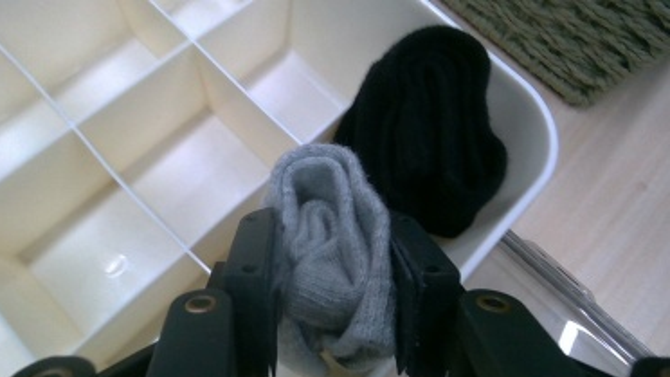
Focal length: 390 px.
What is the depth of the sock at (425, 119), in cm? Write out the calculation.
Physical span: about 5.4 cm
Endpoints: (364, 82), (504, 167)
Span in the image = sqrt((504 - 364)^2 + (167 - 82)^2) = 164 px
Depth = focal length * physical span / span in the image = 390 * 5.4 / 164 = 12.8 cm
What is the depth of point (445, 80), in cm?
12.8
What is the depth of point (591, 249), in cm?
19.8
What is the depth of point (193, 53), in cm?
16.0
